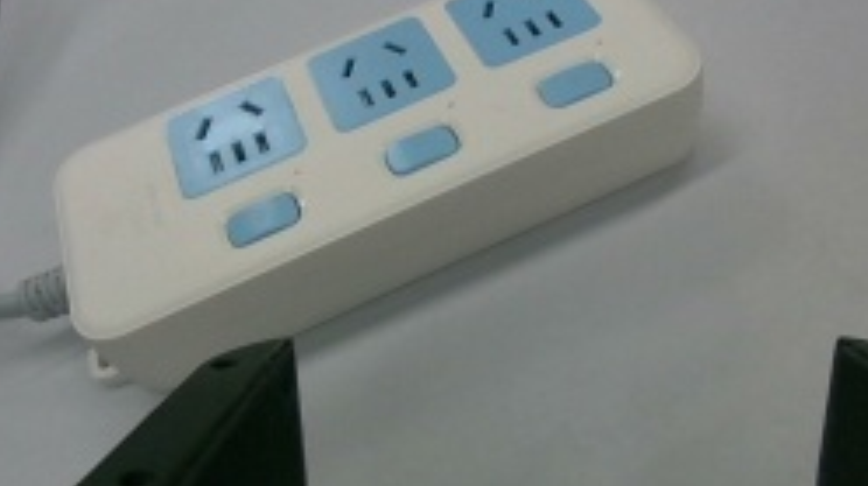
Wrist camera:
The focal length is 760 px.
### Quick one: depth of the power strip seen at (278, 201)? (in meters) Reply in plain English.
The power strip seen at (278, 201) appears at a camera distance of 0.185 meters.

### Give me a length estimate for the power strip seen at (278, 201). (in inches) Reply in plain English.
At its longest, the power strip seen at (278, 201) measures roughly 6.4 inches.

